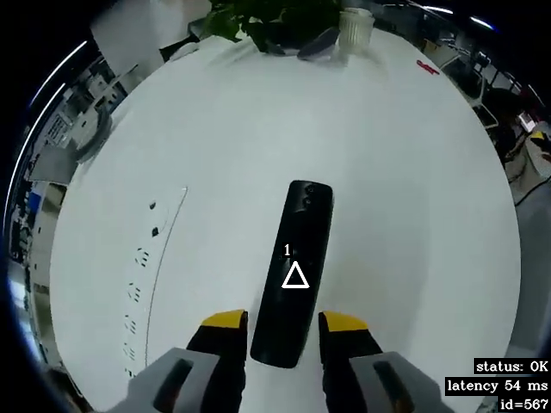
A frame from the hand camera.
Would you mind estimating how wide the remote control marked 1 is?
1.6 inches
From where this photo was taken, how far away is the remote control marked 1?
5.2 inches
